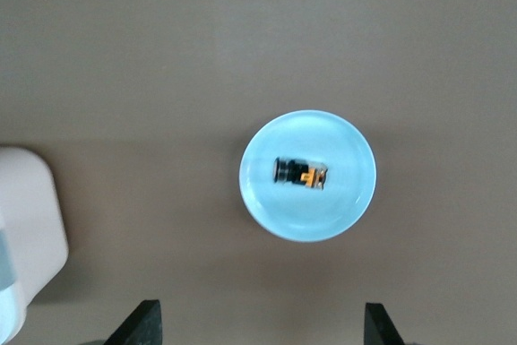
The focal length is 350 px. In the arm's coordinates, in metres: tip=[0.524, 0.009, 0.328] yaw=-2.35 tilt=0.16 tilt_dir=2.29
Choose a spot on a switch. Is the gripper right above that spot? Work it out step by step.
Switch: at (300, 175)
Spot straight below the gripper: (280, 168)
Gap right in the picture ≈ 0.025 m
Gap up in the picture ≈ -0.009 m
Picture right, in the arm's axes = (cos(yaw), sin(yaw)) = (cos(-2.35), sin(-2.35)) = (-0.703, -0.711)
Picture up, in the arm's axes = (-sin(yaw), cos(yaw)) = (0.711, -0.703)
Move = gap right · picture right + gap up · picture up = 0.025 · (-0.703, -0.711) + (-0.009) · (0.711, -0.703) = (-0.024, -0.011) m
Target = tip + move = (0.524, 0.009) + (-0.024, -0.011) = (0.500, -0.002) m
Length of the move = √((-0.024)² + (-0.011)²) = 0.026 m
Lined up (within 0.02 m)? 0.026 ≥ 0.02, so no
